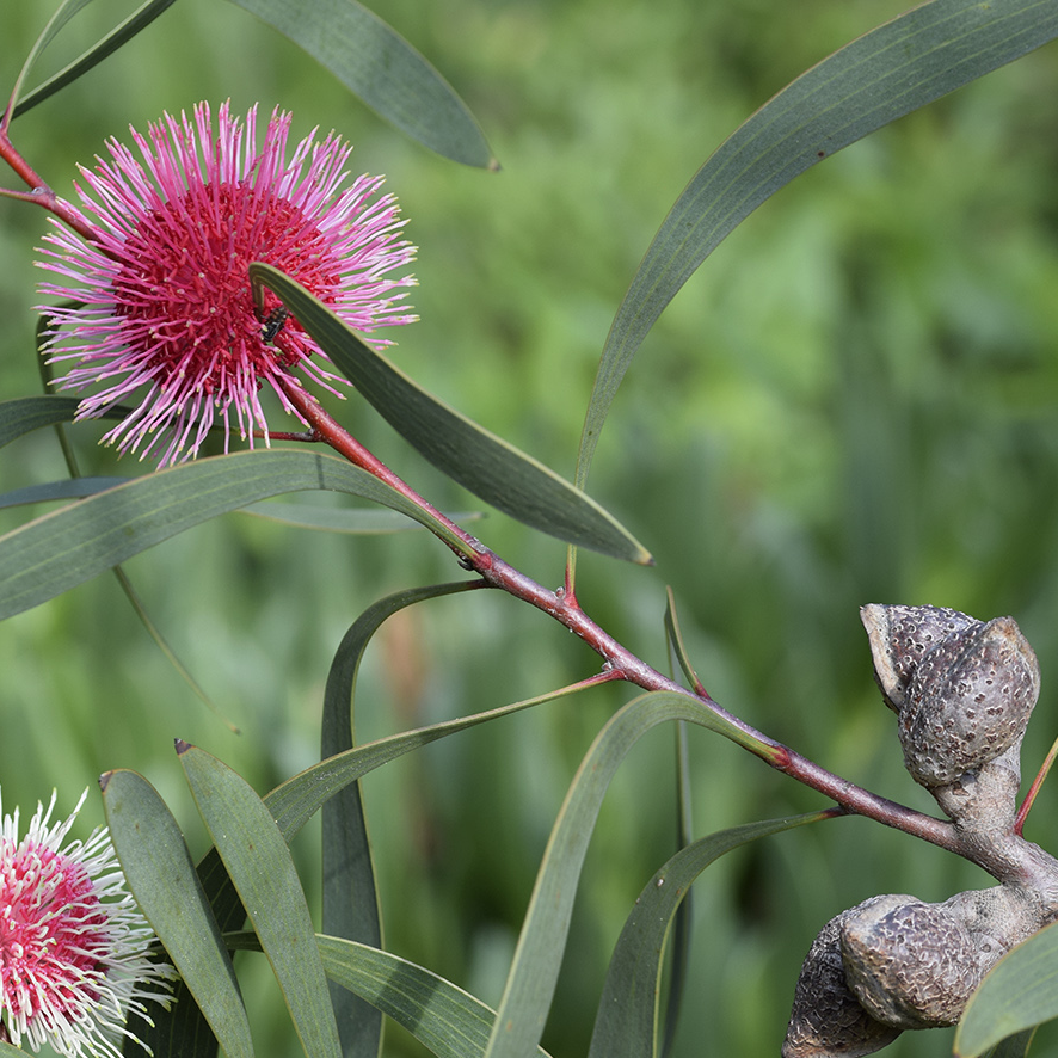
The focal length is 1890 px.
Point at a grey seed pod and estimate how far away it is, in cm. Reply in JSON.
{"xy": [951, 686], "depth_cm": 24.5}
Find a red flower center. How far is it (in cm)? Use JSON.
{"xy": [215, 284], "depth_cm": 26.1}
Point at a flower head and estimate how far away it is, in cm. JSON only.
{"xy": [201, 281], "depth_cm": 26.2}
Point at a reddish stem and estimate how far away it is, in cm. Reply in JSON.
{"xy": [619, 651], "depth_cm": 25.2}
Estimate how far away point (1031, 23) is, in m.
0.248
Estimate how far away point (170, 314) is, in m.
0.264
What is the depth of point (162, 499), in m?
0.231
